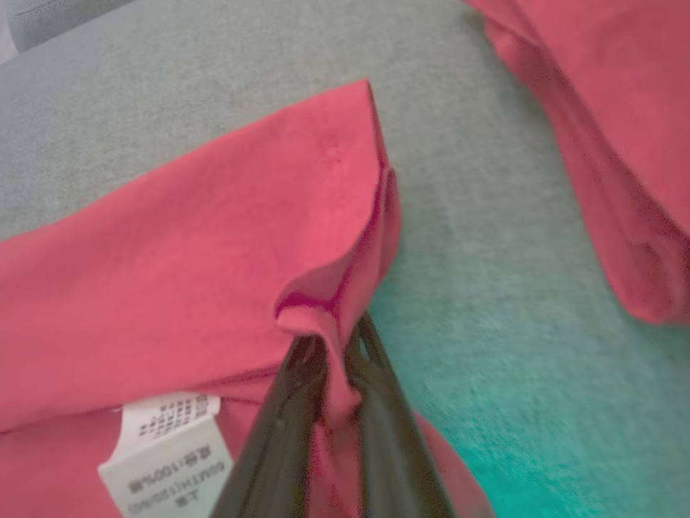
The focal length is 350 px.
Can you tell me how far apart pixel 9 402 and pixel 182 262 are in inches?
2.72

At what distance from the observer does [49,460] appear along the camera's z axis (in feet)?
0.309

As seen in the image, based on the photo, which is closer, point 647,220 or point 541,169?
point 647,220

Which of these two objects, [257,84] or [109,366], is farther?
[257,84]

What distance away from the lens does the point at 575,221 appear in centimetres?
10.5

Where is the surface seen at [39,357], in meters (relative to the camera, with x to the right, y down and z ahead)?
(-0.097, 0.031, 0.104)

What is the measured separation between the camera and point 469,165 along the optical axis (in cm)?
11.8

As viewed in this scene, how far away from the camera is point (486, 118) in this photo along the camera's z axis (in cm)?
12.5

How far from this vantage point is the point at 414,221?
0.113 m

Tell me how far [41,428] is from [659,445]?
0.559ft

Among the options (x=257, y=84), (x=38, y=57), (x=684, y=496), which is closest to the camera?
(x=684, y=496)

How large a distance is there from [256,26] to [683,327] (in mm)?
201

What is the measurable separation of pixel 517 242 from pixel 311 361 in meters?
0.069

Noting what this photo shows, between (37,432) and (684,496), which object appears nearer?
(684,496)

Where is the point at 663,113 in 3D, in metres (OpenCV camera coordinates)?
(0.069, -0.032, 0.079)

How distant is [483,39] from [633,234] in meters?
0.097

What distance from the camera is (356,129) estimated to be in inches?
4.10

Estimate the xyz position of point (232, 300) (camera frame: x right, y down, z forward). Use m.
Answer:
(-0.033, 0.012, 0.102)

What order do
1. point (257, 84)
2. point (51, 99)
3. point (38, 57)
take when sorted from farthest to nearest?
1. point (38, 57)
2. point (51, 99)
3. point (257, 84)

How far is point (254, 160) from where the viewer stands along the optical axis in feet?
0.358

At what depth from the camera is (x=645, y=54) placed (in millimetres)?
84

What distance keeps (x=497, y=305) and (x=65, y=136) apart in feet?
0.652

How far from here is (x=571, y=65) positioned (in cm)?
9.0
